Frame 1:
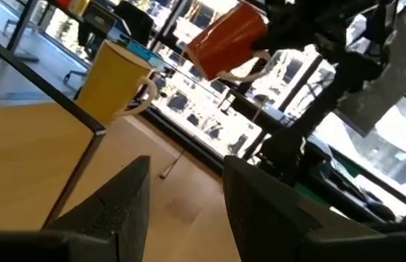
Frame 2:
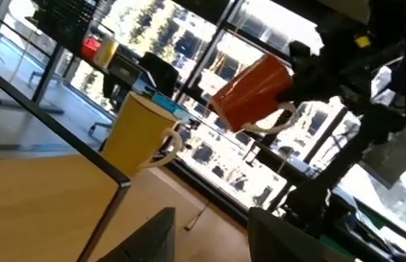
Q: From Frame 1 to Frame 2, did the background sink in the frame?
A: yes
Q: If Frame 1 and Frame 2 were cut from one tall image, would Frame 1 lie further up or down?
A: down
